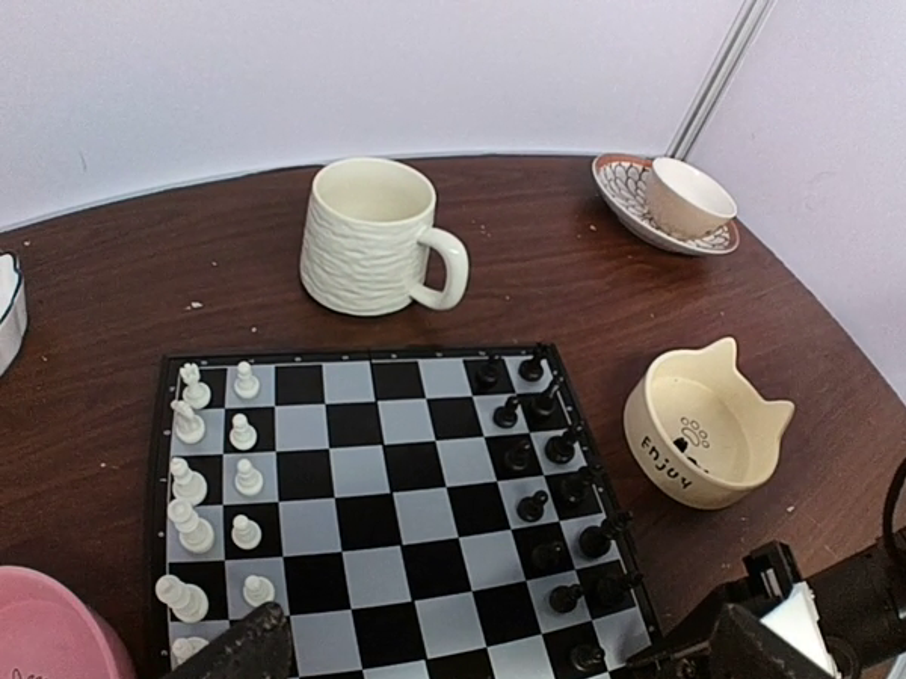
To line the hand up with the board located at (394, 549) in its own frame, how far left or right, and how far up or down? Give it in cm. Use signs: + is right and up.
[-5.7, -10.3]
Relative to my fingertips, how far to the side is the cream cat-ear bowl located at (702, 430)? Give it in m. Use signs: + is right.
0.162
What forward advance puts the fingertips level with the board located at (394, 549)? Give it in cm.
13.2
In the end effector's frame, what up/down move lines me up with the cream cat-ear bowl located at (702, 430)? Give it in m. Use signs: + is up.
-0.111
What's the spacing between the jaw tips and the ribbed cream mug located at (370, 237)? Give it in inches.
11.0
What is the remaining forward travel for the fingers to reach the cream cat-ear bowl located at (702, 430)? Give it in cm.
27.1
